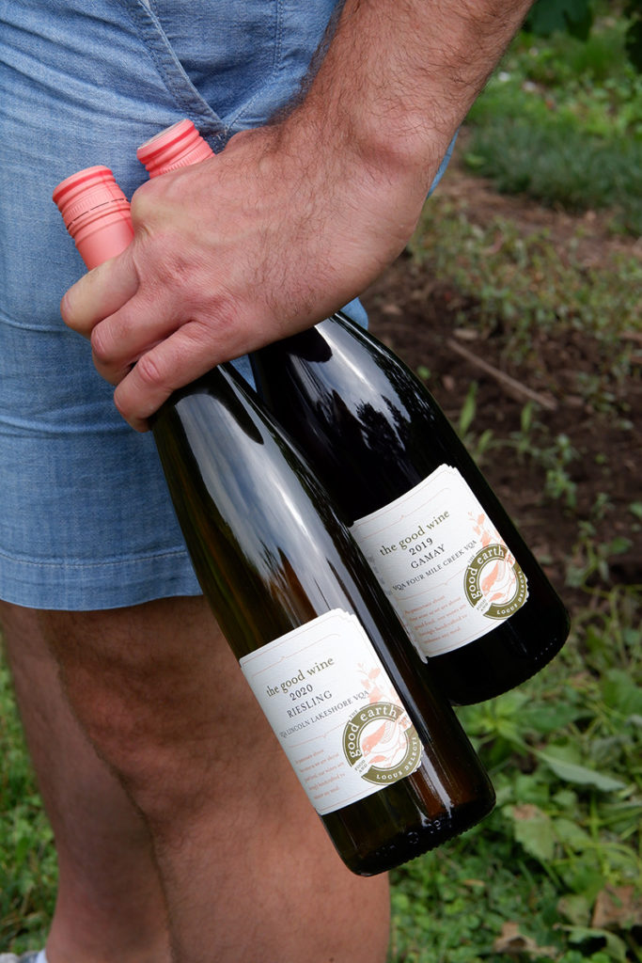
The estimated distance from the wine label at (333, 711) to the wine bottle at (309, 620) is 72 mm.
The camera depth at the wine bottle at (309, 620) is 680 mm.
The distance between the lens and the wine label at (333, 711) is 616 mm.
The depth of the spot at (397, 203) is 609 mm.
From where the picture was taken, the spot at (212, 483) is about 702 mm away.
Going straight from the spot at (397, 203) to the spot at (305, 222) covers 37 mm.
The distance separating the spot at (212, 483) and the spot at (211, 299) is roughly 120 mm.
The spot at (211, 299) is at a depth of 607 mm.
